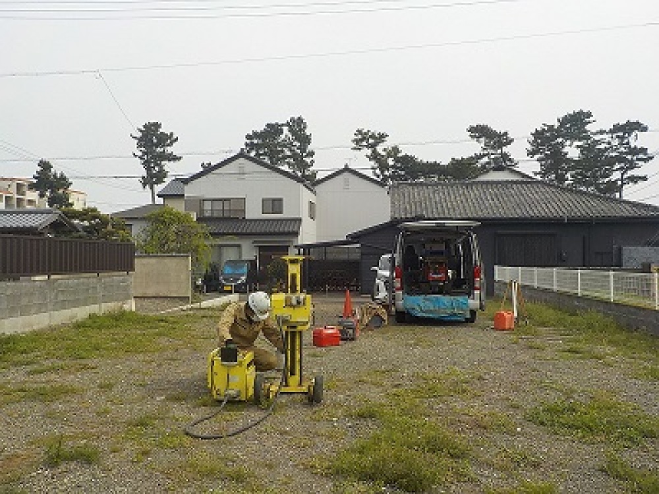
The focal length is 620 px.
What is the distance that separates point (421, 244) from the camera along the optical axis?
44.3 ft

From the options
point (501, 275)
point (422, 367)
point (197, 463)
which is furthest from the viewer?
point (501, 275)

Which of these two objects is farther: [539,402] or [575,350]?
[575,350]

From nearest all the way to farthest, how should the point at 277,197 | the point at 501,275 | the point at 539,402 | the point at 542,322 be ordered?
the point at 539,402 → the point at 542,322 → the point at 501,275 → the point at 277,197

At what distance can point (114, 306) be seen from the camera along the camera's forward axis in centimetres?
1414

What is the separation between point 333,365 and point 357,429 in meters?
3.08

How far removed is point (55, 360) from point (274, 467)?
18.4 ft

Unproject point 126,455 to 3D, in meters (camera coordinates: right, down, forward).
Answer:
(-1.45, 1.49, 4.42)

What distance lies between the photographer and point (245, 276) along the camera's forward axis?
87.8 feet

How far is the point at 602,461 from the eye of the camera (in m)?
4.29

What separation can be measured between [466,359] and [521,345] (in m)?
1.84

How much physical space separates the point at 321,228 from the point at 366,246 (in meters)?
12.6

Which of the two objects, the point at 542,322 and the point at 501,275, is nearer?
the point at 542,322

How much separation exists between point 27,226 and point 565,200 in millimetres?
19910

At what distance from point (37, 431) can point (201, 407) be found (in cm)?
142

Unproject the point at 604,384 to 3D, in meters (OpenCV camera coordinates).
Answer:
(3.05, 1.53, 6.84)

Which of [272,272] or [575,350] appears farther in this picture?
[272,272]

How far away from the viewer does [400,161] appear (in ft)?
162

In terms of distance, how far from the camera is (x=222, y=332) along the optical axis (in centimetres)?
614

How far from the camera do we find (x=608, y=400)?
235 inches

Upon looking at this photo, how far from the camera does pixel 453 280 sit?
13.3 m

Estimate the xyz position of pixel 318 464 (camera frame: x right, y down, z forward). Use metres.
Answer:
(-0.07, 1.49, 4.22)

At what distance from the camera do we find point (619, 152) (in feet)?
144
